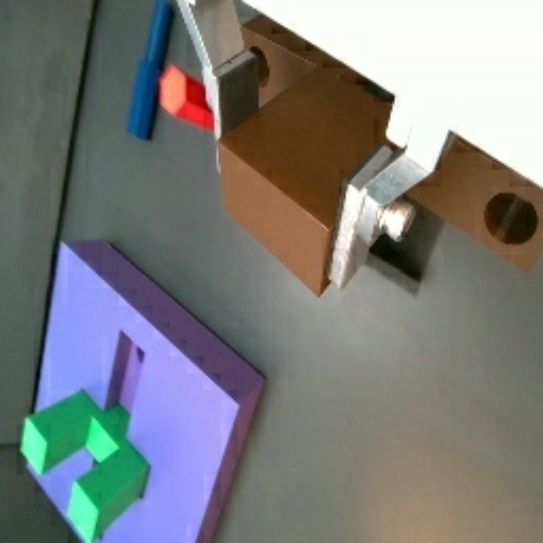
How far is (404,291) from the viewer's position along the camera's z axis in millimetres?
255

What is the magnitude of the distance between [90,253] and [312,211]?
0.972 ft

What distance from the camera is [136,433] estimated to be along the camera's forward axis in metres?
0.317

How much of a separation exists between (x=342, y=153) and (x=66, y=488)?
16.16 inches

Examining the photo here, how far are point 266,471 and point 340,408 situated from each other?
9.3cm

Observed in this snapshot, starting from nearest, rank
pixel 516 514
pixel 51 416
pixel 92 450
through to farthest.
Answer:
pixel 516 514 → pixel 51 416 → pixel 92 450

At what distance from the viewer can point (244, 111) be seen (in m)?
0.160

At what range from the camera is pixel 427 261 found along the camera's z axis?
24.5cm

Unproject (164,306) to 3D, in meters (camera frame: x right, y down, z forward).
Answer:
(-0.100, 0.024, 0.329)

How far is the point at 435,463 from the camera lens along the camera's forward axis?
0.837 ft

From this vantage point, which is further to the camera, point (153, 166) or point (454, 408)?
point (153, 166)

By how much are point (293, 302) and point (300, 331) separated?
0.021m

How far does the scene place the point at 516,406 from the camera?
0.753 feet

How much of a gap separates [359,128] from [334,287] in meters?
0.134

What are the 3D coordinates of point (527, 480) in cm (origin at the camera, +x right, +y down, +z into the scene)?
(18.3, 10.8, 23.0)

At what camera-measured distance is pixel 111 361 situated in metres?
0.324

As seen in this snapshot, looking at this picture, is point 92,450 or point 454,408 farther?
point 92,450

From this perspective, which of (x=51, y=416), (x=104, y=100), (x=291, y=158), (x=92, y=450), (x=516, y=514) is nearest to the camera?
(x=291, y=158)

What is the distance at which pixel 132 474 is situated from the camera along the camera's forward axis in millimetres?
301

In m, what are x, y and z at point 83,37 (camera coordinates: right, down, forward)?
(-0.203, -0.199, 0.367)

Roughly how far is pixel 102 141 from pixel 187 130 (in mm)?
122

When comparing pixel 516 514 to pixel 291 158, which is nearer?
pixel 291 158

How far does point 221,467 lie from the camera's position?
28.6 centimetres
